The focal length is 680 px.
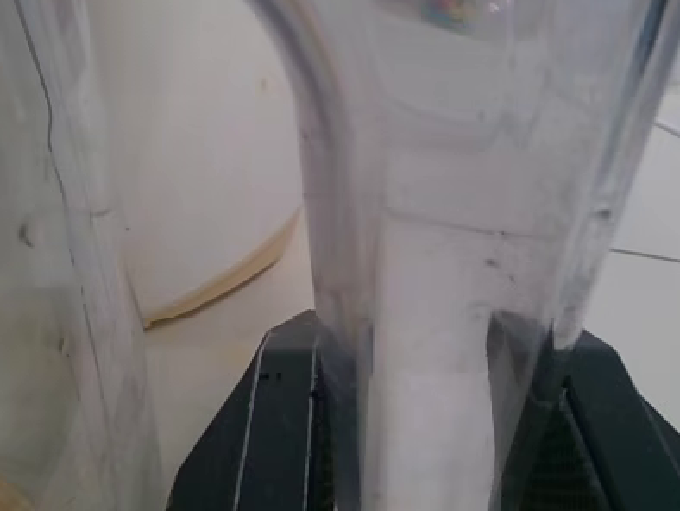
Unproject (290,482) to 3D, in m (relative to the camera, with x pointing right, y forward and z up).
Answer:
(-0.005, 0.062, -0.021)

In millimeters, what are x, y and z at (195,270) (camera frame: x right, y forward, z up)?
(-48, 227, -5)

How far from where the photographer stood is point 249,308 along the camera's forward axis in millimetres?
241

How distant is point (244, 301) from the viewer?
0.24m

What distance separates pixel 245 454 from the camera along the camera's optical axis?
0.06 meters

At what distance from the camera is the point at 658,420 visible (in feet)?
0.22

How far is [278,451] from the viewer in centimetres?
6.4

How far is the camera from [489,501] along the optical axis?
0.255ft

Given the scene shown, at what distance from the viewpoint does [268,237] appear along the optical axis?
0.832 feet

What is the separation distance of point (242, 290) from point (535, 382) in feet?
0.61

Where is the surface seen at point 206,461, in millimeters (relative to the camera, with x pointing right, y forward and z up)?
(-13, 64, -20)

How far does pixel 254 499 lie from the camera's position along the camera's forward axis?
6.1 centimetres

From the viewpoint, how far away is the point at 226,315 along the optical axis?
9.27 inches

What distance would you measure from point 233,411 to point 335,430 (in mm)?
12
